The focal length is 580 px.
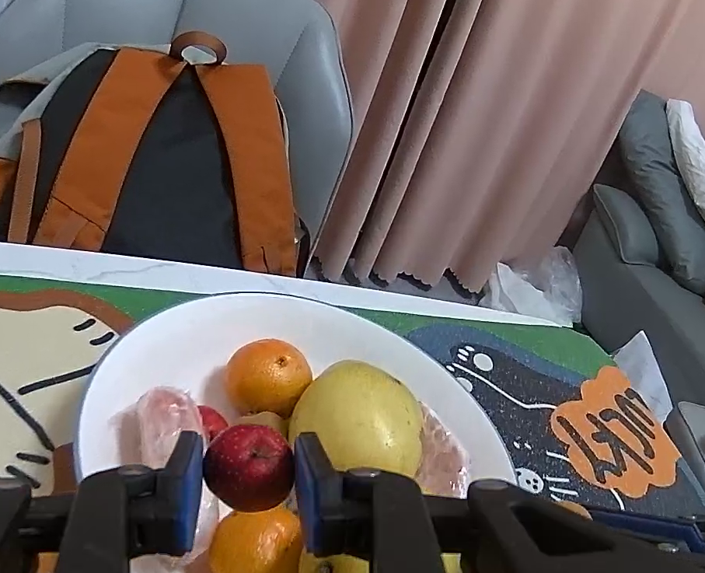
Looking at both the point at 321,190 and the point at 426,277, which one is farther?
the point at 426,277

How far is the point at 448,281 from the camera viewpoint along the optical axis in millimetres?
2114

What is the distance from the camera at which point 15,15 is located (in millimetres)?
547

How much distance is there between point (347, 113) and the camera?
69.7 cm

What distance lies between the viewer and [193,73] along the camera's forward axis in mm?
617

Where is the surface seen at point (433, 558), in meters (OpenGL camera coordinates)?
(0.013, -0.038, -0.074)

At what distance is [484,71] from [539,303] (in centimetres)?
83.5

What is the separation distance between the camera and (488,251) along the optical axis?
6.635 feet

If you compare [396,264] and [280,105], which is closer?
[280,105]

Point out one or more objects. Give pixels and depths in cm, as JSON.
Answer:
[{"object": "white fruit plate", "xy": [172, 343], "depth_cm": 27.3}, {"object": "orange backpack", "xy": [141, 156], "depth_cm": 55.5}, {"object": "small red apple", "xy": [250, 465], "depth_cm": 13.4}, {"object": "sofa", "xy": [670, 257], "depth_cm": 185.1}]

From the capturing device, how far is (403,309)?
0.443 meters

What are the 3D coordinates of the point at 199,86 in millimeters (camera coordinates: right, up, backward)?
(-167, 229, -613)

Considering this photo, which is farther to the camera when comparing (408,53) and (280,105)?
(408,53)

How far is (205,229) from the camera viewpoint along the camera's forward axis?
57.2 cm

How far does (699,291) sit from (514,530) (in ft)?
6.986

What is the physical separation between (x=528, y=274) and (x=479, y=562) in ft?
7.025

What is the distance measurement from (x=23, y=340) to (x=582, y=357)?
447 mm

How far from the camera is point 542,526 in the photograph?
90 mm
